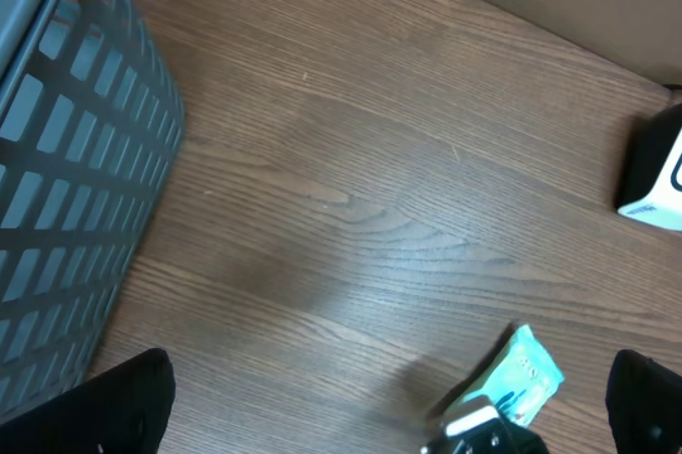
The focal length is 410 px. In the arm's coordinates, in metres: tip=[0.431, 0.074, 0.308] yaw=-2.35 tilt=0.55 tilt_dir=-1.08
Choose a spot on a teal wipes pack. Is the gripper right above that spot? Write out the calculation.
Teal wipes pack: at (522, 378)
Going straight down, the gripper lands at: (325, 283)
Error right in the image ~ 0.188 m
Error up in the image ~ -0.089 m
Image right, in the arm's axes = (cos(yaw), sin(yaw)) = (cos(-2.35), sin(-2.35)) = (-0.703, -0.711)
Image up, in the arm's axes = (-sin(yaw), cos(yaw)) = (0.711, -0.703)
Move = error right * image right + error up * image up = 0.188 * (-0.703, -0.711) + (-0.089) * (0.711, -0.703) = (-0.195, -0.071) m
Target = tip + move = (0.431, 0.074) + (-0.195, -0.071) = (0.236, 0.003) m
Length of the move = sqrt((-0.195)**2 + (-0.071)**2) = 0.208 m
Lined up (within 0.02 m)? 0.208 >= 0.02, so no
